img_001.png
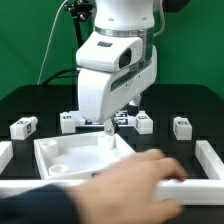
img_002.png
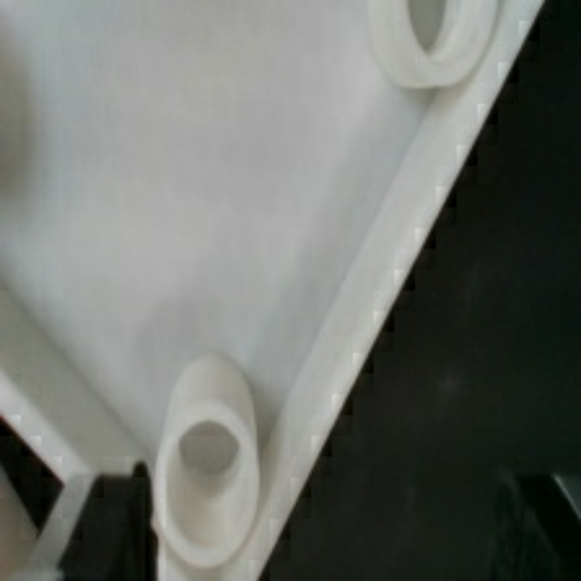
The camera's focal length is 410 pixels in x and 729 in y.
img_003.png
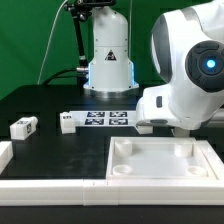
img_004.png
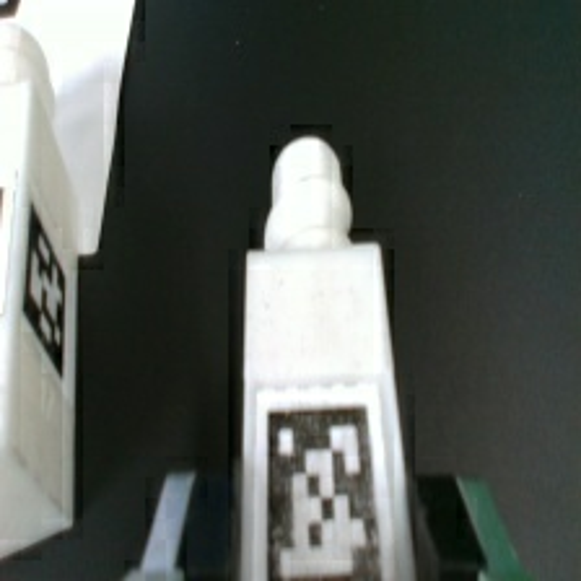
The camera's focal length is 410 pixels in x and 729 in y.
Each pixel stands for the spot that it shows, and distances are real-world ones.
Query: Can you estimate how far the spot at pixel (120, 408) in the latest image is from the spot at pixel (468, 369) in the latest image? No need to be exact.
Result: 10 centimetres.
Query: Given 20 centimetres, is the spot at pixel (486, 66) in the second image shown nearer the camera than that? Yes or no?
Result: Yes.
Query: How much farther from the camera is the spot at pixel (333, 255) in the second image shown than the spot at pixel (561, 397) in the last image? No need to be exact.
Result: 4 centimetres.
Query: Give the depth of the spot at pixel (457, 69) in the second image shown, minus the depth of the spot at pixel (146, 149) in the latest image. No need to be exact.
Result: -2 centimetres.
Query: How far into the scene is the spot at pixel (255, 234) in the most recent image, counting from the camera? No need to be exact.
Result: 13 centimetres.
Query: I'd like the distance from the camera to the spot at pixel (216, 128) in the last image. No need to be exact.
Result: 15 centimetres.
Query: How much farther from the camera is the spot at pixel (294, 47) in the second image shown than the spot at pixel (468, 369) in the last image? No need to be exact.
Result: 3 centimetres.
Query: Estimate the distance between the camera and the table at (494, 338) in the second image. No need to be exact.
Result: 17 centimetres.
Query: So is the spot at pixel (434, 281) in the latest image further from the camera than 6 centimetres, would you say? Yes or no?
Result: Yes.
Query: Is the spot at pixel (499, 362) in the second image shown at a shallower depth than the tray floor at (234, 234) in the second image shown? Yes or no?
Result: No.
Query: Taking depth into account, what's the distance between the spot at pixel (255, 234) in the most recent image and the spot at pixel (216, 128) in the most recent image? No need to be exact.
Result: 3 centimetres.
